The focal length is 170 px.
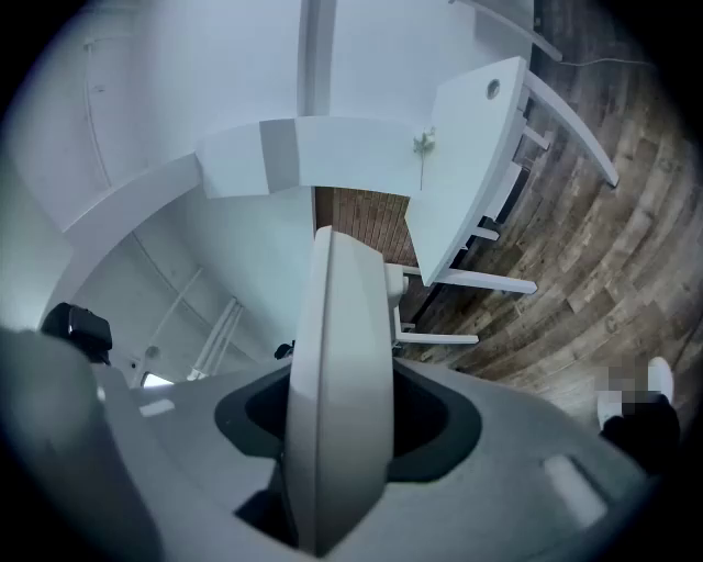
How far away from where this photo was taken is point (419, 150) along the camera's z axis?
27.15 inches

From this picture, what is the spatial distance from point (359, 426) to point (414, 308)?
2181 millimetres

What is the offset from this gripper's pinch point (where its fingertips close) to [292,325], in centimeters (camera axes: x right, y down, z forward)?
(-87.4, 67.1, 225.8)

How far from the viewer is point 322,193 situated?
111.3cm

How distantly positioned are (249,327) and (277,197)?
8.552 ft

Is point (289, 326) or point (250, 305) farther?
point (289, 326)

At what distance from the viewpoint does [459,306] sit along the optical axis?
1344 millimetres

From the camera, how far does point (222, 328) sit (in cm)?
185.5

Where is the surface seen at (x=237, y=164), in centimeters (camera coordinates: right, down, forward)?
(-61.2, -61.1, 68.8)

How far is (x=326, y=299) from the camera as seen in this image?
0.09 metres

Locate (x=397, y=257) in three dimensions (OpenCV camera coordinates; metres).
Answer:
(0.420, -0.184, 1.493)

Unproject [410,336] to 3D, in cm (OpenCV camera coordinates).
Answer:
(38.3, 38.6, 101.5)

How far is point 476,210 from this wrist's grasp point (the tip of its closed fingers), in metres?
0.51

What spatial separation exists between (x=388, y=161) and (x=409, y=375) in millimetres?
985

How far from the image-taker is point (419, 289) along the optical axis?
176.1 centimetres

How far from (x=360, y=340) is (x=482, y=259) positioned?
144.8 cm

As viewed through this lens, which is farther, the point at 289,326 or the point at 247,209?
the point at 289,326

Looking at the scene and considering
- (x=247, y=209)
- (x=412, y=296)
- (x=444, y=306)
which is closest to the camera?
(x=247, y=209)

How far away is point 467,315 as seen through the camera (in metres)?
1.22

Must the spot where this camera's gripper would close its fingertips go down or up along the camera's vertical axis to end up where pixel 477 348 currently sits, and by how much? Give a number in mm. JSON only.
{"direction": "down", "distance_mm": 489}

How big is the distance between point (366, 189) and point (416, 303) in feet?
5.01

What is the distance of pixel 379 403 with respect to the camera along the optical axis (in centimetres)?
7.2

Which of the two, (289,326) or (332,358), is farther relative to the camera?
(289,326)

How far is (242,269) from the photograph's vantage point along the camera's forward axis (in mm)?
1577

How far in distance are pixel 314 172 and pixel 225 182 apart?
53.7 centimetres

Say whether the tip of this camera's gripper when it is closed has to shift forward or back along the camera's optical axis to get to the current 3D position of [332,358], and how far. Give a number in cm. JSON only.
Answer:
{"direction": "back", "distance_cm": 2.7}

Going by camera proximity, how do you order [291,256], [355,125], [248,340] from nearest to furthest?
1. [355,125]
2. [291,256]
3. [248,340]
